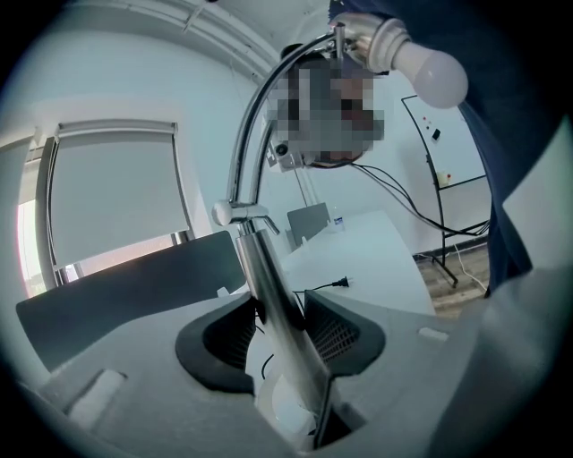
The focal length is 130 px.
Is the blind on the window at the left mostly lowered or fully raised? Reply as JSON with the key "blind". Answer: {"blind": "mostly lowered"}
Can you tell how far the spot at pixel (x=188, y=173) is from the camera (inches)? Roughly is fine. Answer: 23 inches
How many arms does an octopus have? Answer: Eight
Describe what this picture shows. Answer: A fisheye view of a white-walled room shows a metal lamp with a bulb between two black gripper jaws, with a person whose face is pixelated, a white table, a window and a whiteboard behind it.
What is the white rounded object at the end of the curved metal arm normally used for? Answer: Giving light
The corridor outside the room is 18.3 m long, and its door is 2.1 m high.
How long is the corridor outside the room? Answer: 18.3 m
